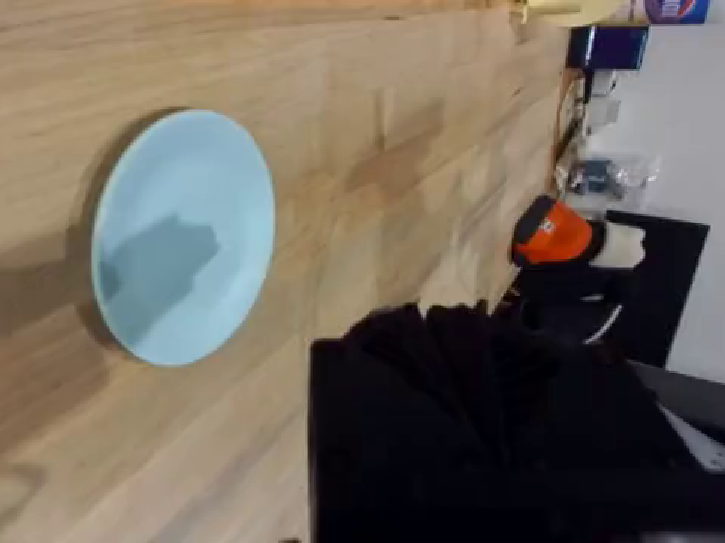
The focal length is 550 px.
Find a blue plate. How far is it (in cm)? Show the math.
Pixel: (183, 239)
Opposite edges: (151, 363), (214, 114)
Size in the image = sqrt((214 - 151)^2 + (363 - 114)^2) = 257 px
True size: about 11.3 cm
Distance = focal length * true size / size in the image = 550 * 11.3 / 257 = 24.2 cm
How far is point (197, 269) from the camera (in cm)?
25.8
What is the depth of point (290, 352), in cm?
35.7
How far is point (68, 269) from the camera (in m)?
0.20
